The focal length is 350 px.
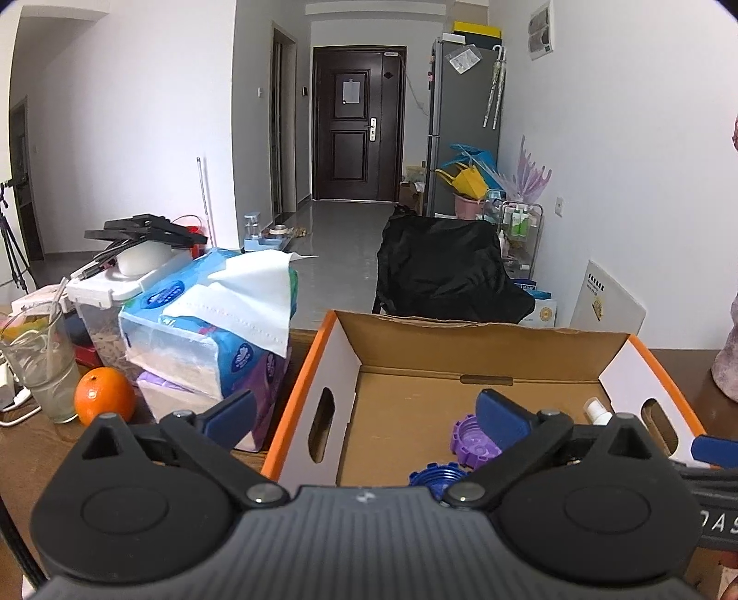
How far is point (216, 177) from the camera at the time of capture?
224.8 centimetres

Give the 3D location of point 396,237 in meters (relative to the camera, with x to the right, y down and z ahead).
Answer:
(0.109, -0.269, 1.297)

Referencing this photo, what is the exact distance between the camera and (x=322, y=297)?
2114 mm

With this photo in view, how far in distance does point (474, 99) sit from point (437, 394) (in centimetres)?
270.6

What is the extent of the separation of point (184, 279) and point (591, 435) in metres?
0.271

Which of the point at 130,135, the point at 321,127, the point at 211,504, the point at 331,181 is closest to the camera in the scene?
the point at 211,504

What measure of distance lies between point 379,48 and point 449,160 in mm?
2362

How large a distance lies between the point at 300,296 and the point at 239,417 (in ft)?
6.705

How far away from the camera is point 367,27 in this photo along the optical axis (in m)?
3.265

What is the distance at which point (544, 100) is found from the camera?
1.515 metres

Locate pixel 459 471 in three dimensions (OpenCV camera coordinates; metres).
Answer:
(0.066, 0.119, 0.224)

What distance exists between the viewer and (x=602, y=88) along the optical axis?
936 mm

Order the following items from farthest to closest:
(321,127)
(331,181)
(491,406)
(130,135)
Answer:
(331,181), (321,127), (130,135), (491,406)

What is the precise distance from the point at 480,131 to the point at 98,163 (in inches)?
129.52

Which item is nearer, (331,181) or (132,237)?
(132,237)

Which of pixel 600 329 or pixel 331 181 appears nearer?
pixel 600 329

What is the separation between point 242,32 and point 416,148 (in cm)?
272.0

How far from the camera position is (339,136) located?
405.9 centimetres

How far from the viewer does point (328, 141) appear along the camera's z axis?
161.20 inches

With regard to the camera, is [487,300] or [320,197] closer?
[487,300]

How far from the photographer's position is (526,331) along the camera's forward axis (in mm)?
310

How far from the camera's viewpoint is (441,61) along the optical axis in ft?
6.988

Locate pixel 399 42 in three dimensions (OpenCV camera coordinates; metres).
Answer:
(0.399, -3.306, 3.363)
